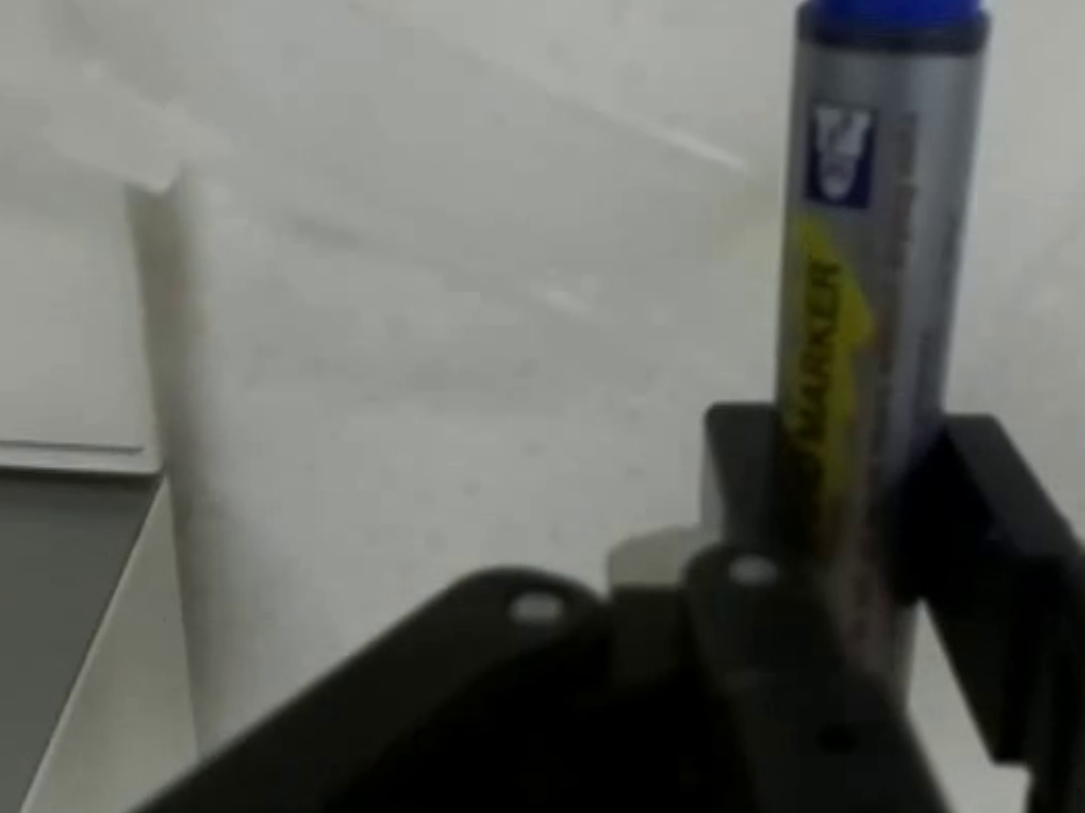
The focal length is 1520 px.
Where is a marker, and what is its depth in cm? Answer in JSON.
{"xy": [887, 58], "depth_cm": 13.9}
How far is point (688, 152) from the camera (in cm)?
28.6
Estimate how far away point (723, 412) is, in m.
0.17
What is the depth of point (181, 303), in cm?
30.3
